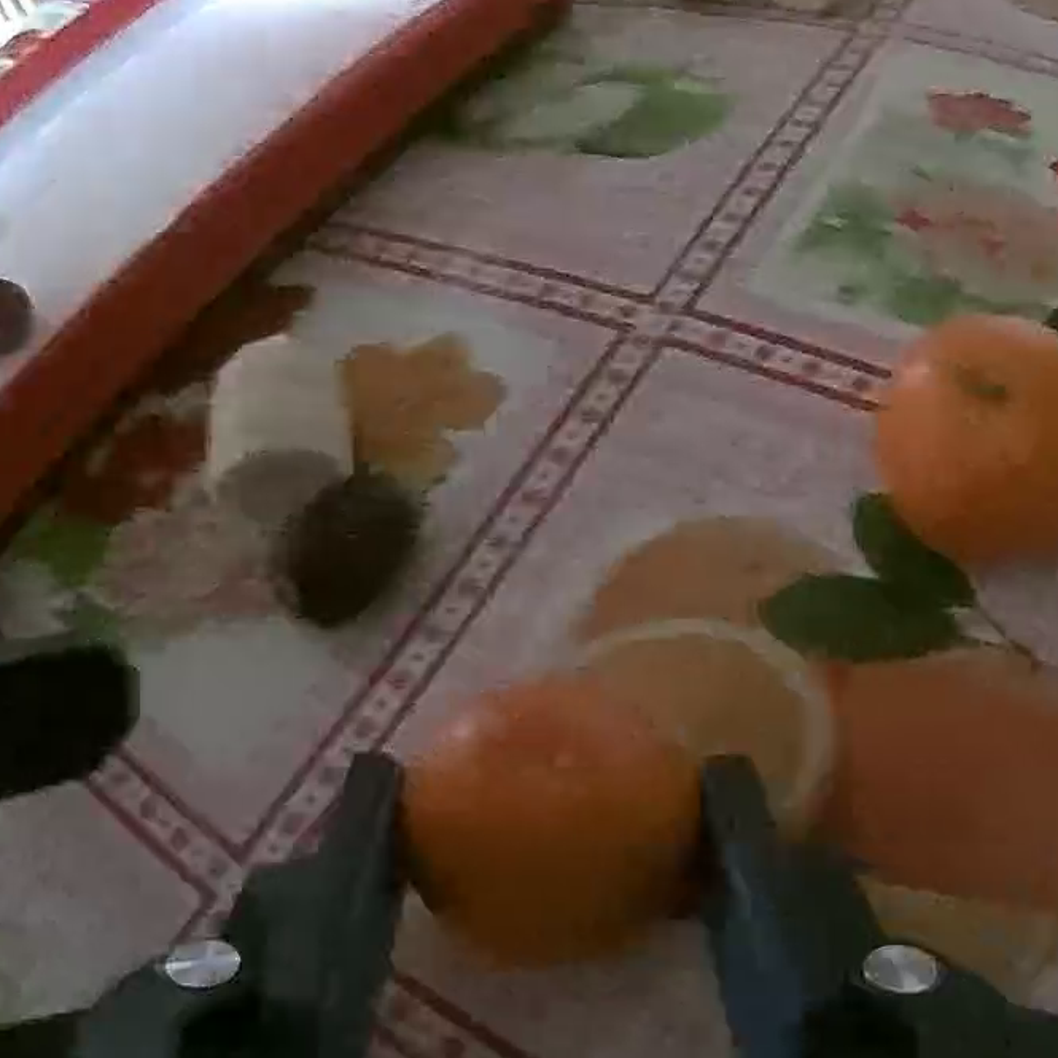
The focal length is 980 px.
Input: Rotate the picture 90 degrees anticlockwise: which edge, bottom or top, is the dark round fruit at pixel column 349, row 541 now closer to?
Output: bottom
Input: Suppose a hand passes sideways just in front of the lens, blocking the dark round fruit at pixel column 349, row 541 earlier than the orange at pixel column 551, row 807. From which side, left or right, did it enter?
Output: left
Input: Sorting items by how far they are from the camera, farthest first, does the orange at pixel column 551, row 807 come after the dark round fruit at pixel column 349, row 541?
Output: yes
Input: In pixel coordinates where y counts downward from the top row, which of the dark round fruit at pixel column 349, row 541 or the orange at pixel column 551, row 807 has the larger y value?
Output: the orange
